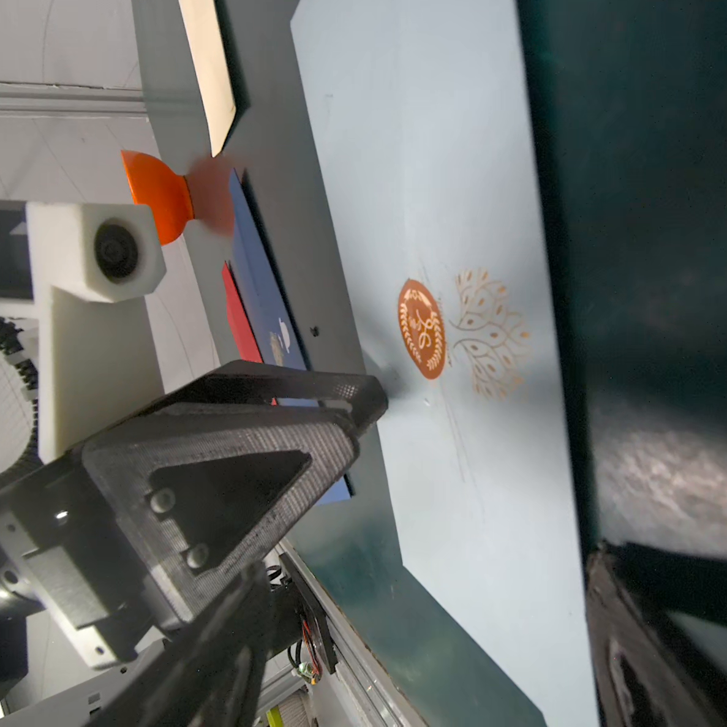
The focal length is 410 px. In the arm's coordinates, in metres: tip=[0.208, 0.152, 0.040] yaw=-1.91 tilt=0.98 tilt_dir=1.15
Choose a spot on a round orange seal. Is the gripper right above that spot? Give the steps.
Round orange seal: at (421, 322)
Where the gripper would land: (528, 522)
Error right in the picture ≈ -0.049 m
Error up in the picture ≈ 0.041 m
Picture right, in the arm's axes = (cos(yaw), sin(yaw)) = (cos(-1.91), sin(-1.91)) = (-0.333, -0.943)
Picture up, in the arm's axes = (-sin(yaw), cos(yaw)) = (0.943, -0.333)
Move = error right × picture right + error up × picture up = -0.049 × (-0.333, -0.943) + 0.041 × (0.943, -0.333) = (0.055, 0.033) m
Goal = tip + move = (0.208, 0.152) + (0.055, 0.033) = (0.263, 0.185) m
Length of the move = √(0.055² + 0.033²) = 0.064 m
Lined up (within 0.02 m)? 0.064 ≥ 0.02, so no
